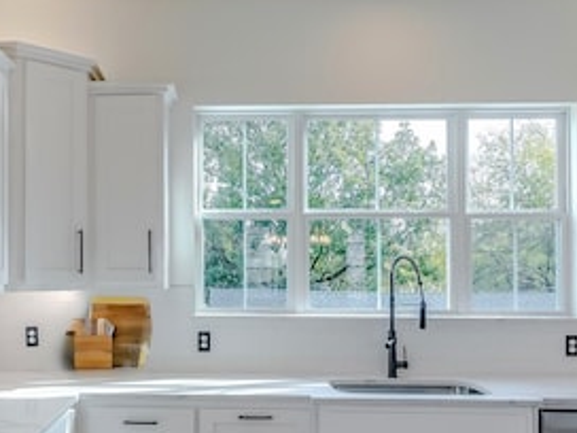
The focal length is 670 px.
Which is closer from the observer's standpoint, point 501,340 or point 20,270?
point 20,270

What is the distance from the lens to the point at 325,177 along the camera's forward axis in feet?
12.2

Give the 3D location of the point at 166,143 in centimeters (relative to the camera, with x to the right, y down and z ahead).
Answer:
(-62, -36, 333)

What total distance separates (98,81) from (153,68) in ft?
1.08

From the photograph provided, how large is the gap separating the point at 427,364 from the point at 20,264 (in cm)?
210

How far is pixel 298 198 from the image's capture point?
12.0 ft

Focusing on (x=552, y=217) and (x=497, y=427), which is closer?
(x=497, y=427)

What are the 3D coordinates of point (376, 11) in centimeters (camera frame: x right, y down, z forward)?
(43, -105, 368)

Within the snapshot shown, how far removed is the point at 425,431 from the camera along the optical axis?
2.93m

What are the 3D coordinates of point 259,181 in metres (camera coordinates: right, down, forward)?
(-0.17, -0.18, 3.68)

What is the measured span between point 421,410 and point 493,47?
1.93 m

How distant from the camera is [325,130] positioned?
3739 mm

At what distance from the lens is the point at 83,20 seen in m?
3.50

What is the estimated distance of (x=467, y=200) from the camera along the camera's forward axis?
12.4 feet

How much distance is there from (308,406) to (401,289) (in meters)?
1.01

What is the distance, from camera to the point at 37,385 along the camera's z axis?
2921 millimetres

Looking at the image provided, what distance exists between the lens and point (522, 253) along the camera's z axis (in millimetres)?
3779

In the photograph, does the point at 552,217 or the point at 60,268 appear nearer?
the point at 60,268

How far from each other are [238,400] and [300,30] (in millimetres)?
1940

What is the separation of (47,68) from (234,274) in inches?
55.5

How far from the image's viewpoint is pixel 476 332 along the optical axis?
11.9 feet
